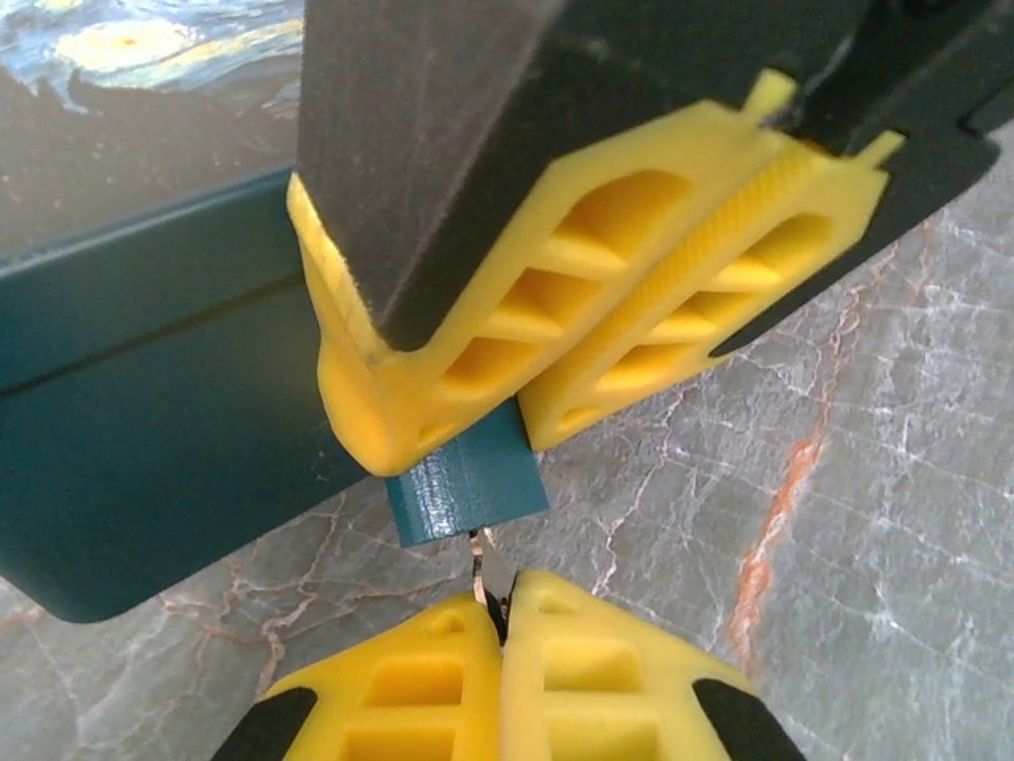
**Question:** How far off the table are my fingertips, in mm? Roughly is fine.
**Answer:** 45 millimetres

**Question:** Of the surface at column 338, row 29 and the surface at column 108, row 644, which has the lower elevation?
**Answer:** the surface at column 108, row 644

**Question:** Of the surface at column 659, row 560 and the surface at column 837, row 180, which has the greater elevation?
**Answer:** the surface at column 837, row 180

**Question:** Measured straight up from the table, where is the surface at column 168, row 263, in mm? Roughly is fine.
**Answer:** 94 millimetres

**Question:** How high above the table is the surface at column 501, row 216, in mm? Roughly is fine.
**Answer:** 109 millimetres

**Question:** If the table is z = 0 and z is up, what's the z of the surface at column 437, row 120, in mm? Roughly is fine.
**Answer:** 115 millimetres

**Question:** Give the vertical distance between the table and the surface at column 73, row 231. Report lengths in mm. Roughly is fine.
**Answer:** 101 millimetres

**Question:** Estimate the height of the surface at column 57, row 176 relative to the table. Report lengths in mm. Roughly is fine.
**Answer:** 101 millimetres

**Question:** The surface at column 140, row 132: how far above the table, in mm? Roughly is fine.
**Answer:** 99 millimetres

